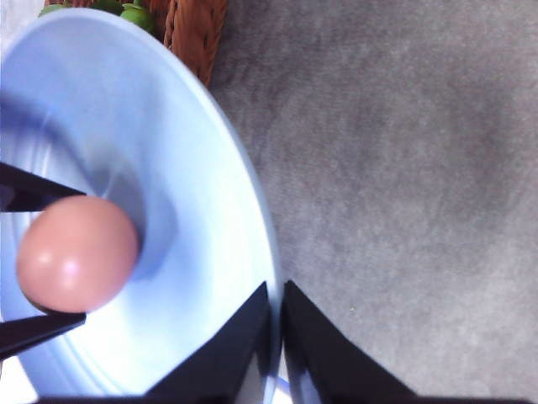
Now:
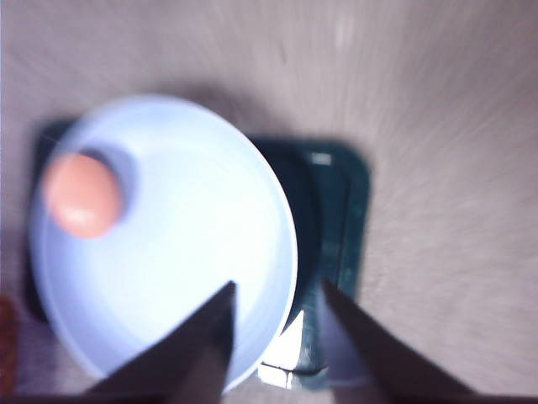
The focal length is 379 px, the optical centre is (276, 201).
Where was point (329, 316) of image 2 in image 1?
on the gripper
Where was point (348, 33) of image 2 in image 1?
out of view
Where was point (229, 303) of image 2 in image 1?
on the gripper
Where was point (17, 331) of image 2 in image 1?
out of view
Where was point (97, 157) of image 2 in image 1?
out of view
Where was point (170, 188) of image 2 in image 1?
out of view
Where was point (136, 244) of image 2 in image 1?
out of view
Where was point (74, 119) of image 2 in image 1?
out of view
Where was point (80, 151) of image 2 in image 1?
out of view
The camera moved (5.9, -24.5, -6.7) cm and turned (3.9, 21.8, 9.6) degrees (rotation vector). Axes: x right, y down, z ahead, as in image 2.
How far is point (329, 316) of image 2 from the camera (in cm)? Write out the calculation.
Same point in image 1: it moves with the camera, so can't triangulate
Depth ≈ 10.2 cm
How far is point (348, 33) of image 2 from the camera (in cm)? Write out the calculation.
Same point in image 1: out of view, so can't triangulate
Depth ≈ 25.5 cm
